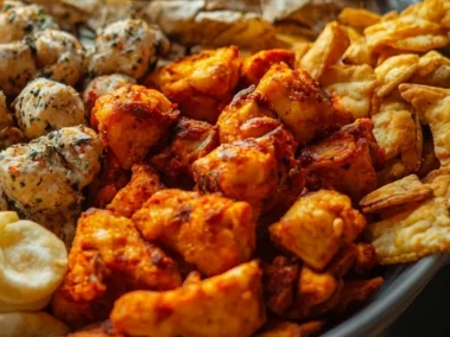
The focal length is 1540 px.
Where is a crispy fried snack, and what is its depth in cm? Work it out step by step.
Position in the image: (196, 309)
Opposite edges: (111, 319), (261, 299)
Apparent size = sqrt((261 - 111)**2 + (319 - 299)**2) = 151 px
Physical size ~ 5.5 cm
Distance = focal length * physical size / apparent size = 1540 * 5.5 / 151 = 56.1 cm
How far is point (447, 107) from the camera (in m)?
0.615
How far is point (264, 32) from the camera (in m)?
0.688
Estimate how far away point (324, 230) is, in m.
0.569
